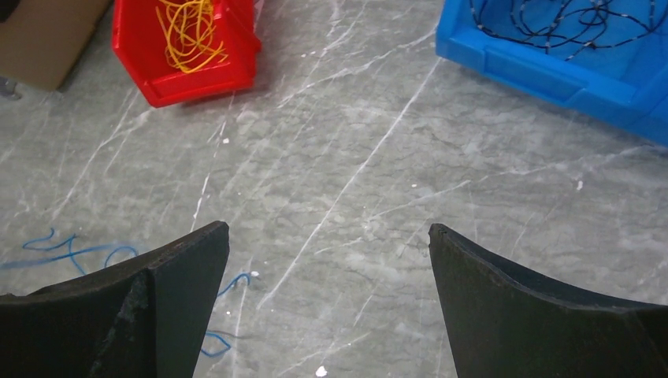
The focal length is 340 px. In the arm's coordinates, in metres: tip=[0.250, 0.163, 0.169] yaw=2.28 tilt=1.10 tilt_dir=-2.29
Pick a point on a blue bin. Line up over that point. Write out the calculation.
Blue bin: pixel (608, 83)
Spot straight below the gripper: (385, 245)
Gap right in the image ≈ 0.162 m
Gap up in the image ≈ 0.103 m
Image right, in the arm's axes = (cos(yaw), sin(yaw)) = (cos(2.28), sin(2.28)) = (-0.651, 0.759)
Image up, in the arm's axes = (-sin(yaw), cos(yaw)) = (-0.759, -0.651)
Move = gap right * image right + gap up * image up = 0.162 * (-0.651, 0.759) + 0.103 * (-0.759, -0.651) = (-0.184, 0.056) m
New position = tip + move = (0.250, 0.163) + (-0.184, 0.056) = (0.066, 0.219) m
Distance to move = sqrt((-0.184)^2 + 0.056^2) = 0.192 m
Lined up already (within 0.02 m)? 0.192 >= 0.02, so no
